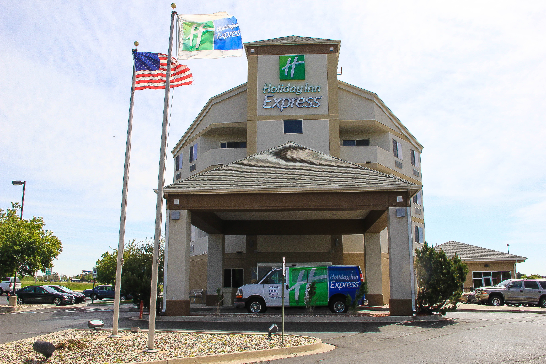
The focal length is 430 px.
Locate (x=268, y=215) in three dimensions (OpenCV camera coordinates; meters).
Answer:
(-0.25, 1.82, 23.00)

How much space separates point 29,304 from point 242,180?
2037cm

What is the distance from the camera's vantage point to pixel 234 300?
61.3 ft

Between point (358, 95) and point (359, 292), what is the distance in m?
16.0

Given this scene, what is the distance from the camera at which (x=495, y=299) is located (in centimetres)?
2530

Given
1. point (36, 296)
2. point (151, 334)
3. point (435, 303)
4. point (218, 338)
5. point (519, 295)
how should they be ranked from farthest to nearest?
point (36, 296) → point (519, 295) → point (435, 303) → point (218, 338) → point (151, 334)

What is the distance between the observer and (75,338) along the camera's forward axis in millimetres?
10555

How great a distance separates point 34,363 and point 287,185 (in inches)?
453

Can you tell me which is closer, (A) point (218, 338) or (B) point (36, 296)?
(A) point (218, 338)

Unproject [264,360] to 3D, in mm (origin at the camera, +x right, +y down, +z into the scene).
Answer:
(-172, 3716, 8922)

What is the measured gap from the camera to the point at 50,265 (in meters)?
27.0

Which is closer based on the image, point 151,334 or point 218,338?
point 151,334

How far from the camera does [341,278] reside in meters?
18.0

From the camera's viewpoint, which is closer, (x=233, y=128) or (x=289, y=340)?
(x=289, y=340)

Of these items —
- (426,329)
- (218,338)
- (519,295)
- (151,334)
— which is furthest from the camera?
(519,295)

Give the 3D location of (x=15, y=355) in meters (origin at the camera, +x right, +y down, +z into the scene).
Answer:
(-5.10, 3.44, 8.52)

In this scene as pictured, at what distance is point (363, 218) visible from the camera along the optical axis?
2392 centimetres

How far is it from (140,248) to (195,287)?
8.94 meters

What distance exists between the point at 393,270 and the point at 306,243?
32.8 feet

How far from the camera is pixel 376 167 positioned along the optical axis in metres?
28.1

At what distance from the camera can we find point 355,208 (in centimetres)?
1759

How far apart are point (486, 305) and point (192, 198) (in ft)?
62.5

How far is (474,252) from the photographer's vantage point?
1480 inches
